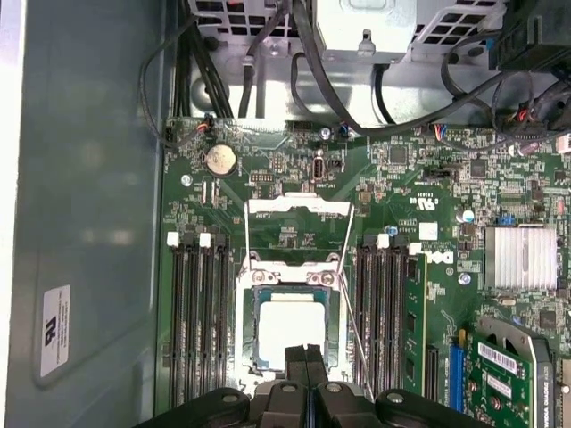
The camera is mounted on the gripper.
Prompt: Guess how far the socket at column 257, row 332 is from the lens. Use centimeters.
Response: The distance from the camera to the socket at column 257, row 332 is 23.4 centimeters.

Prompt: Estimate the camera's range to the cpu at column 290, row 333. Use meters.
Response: From where the picture was taken, the cpu at column 290, row 333 is about 0.232 meters away.

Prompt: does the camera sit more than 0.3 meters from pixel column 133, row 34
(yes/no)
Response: No

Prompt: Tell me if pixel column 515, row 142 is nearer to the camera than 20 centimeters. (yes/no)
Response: No

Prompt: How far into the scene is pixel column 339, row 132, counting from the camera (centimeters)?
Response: Pixel column 339, row 132 is at a depth of 23.2 centimeters.

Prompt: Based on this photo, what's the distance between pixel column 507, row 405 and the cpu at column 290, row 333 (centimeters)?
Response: The direct distance between pixel column 507, row 405 and the cpu at column 290, row 333 works out to 12.7 centimeters.

